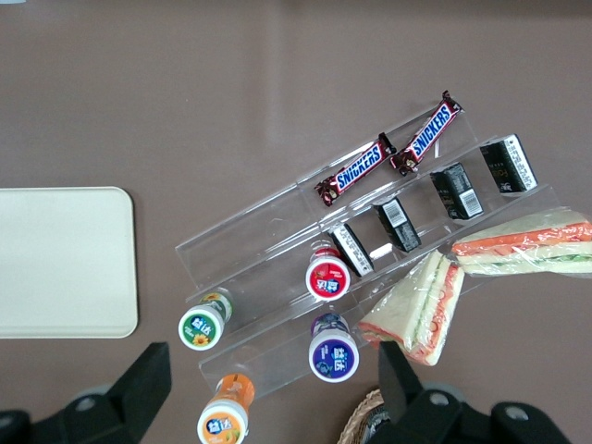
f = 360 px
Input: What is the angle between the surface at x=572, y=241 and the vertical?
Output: 67°
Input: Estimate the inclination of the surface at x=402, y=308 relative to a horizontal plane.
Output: 86°
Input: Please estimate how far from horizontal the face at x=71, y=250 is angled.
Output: 1°
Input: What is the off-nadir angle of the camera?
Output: 5°
